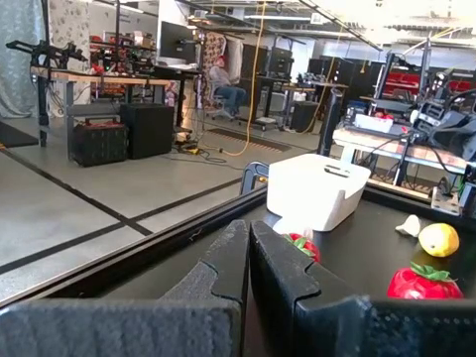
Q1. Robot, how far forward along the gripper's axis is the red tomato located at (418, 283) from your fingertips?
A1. 17.5 cm

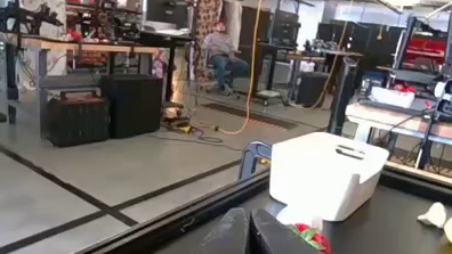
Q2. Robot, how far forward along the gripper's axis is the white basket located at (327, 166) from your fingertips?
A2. 39.6 cm

